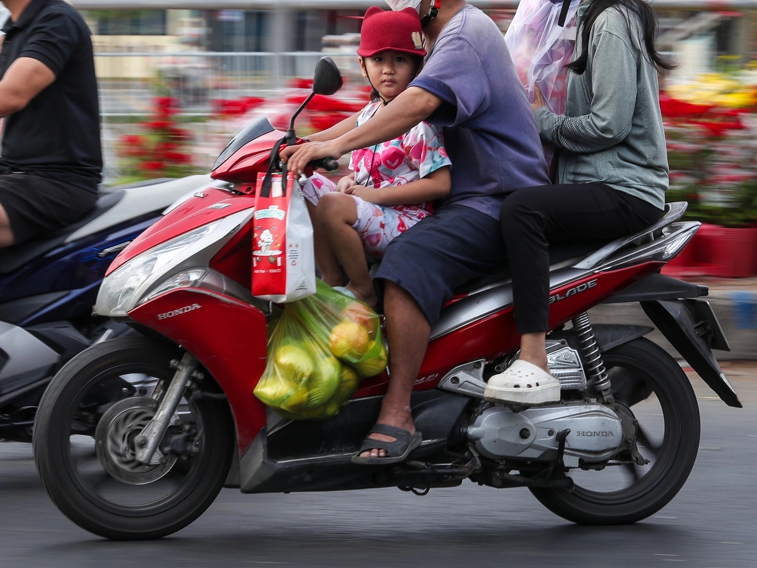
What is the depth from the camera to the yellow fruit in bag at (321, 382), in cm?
762.9
